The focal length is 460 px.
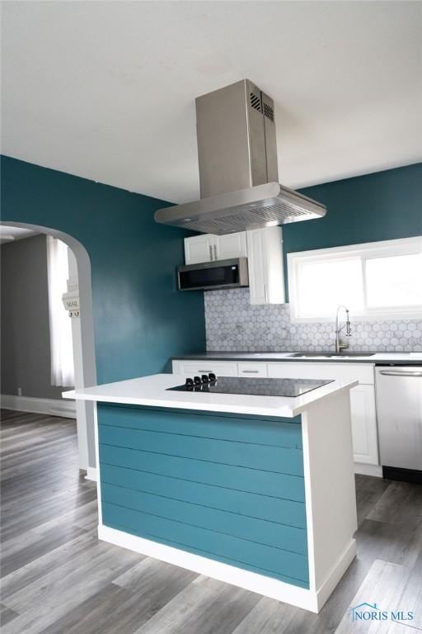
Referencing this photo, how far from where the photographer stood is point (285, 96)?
8.78 feet

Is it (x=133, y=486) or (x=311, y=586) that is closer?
(x=311, y=586)

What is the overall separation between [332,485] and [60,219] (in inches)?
112

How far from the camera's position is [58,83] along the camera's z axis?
2.41 m

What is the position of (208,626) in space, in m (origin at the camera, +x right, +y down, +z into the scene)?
(-0.01, 1.37, 2.03)

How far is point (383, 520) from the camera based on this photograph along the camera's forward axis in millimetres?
2945

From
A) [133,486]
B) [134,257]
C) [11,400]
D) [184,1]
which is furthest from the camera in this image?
[11,400]

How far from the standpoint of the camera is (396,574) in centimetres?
234

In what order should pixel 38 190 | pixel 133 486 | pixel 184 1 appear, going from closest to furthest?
pixel 184 1 < pixel 133 486 < pixel 38 190

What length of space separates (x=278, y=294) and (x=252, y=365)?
2.88 feet

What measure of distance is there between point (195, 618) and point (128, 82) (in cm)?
266

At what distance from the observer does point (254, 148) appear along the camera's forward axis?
2553 millimetres

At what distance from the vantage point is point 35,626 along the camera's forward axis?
2.11 meters

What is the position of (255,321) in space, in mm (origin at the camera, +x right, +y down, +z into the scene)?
(496, 50, 5070)

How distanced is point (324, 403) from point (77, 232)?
102 inches

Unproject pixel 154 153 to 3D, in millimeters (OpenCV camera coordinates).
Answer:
(-429, -1242, 3482)

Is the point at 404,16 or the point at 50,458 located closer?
the point at 404,16

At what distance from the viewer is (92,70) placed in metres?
2.30

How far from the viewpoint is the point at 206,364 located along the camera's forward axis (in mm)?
4578

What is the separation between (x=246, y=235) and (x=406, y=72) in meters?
2.36

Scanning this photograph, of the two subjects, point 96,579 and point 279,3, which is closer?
point 279,3

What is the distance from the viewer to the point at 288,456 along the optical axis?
2.15m

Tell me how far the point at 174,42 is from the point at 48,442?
180 inches
